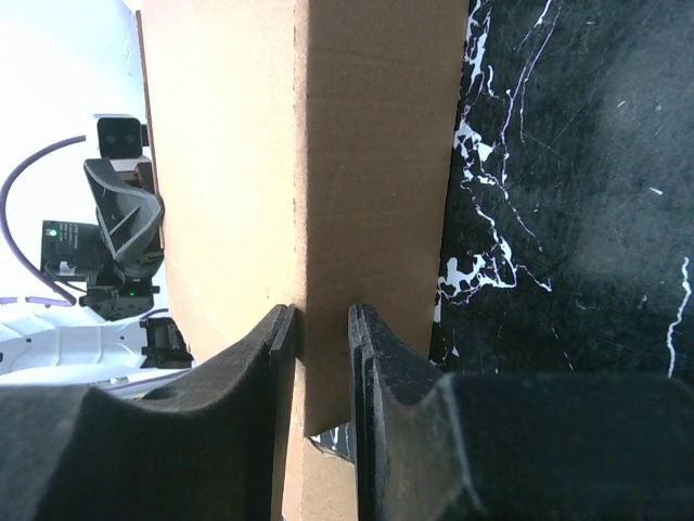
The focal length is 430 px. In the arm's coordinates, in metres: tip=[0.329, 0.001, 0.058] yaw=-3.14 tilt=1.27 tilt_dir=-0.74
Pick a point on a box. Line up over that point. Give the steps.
Box: pixel (301, 116)
Going straight down, the gripper lands at: (407, 302)
Offset right in the picture ≈ 0.015 m (measured in the arm's xy plane; from this camera angle, the point appears left of the landing spot)
Offset up in the picture ≈ 0.063 m
Picture right, in the arm's axes = (cos(yaw), sin(yaw)) = (cos(-3.14), sin(-3.14)) = (-1.000, -0.002)
Picture up, in the arm's axes = (-sin(yaw), cos(yaw)) = (0.002, -1.000)
Move = offset right * picture right + offset up * picture up = 0.015 * (-1.000, -0.002) + 0.063 * (0.002, -1.000) = (-0.015, -0.063) m
Goal = tip + move = (0.329, 0.001) + (-0.015, -0.063) = (0.314, -0.062) m
Length of the move = sqrt((-0.015)^2 + (-0.063)^2) = 0.065 m
Lined up before moving (within 0.02 m)? 0.065 >= 0.02, so no
